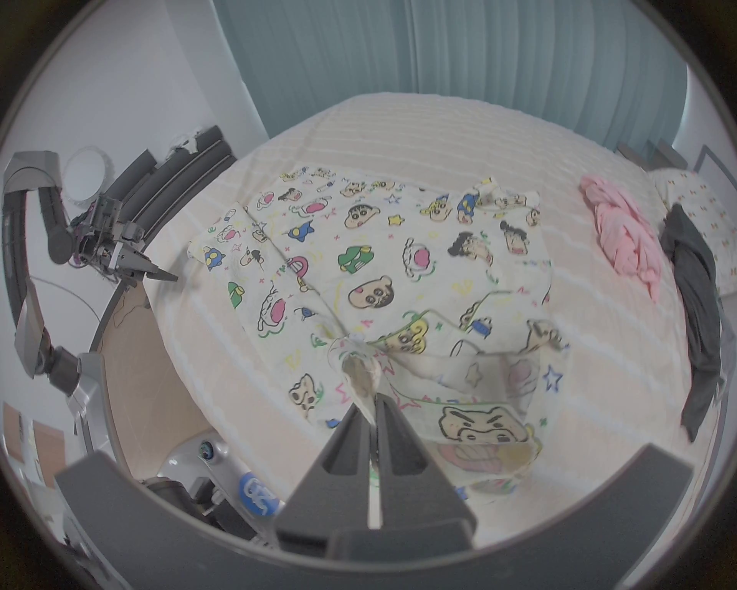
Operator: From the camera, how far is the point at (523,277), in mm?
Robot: 183 millimeters.
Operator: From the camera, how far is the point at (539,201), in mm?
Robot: 258 millimeters.
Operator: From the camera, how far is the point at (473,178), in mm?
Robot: 309 millimeters.
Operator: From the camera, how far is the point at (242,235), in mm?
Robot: 294 millimeters.
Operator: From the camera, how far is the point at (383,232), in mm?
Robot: 263 millimeters.
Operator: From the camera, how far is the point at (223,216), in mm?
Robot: 323 millimeters.
